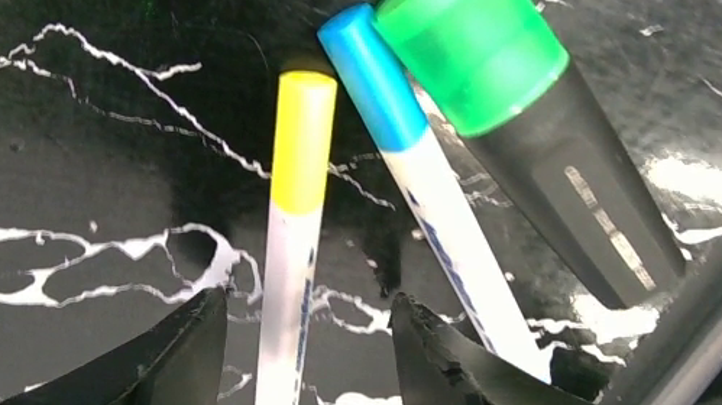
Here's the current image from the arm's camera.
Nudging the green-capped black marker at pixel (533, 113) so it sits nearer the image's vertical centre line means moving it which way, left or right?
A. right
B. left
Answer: B
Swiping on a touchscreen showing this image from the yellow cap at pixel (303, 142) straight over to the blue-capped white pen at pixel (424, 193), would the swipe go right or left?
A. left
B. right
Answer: B
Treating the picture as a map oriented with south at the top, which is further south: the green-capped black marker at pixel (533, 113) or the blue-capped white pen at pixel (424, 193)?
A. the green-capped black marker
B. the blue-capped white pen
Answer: A
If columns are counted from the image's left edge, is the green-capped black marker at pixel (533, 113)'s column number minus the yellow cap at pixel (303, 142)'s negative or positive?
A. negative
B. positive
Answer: B
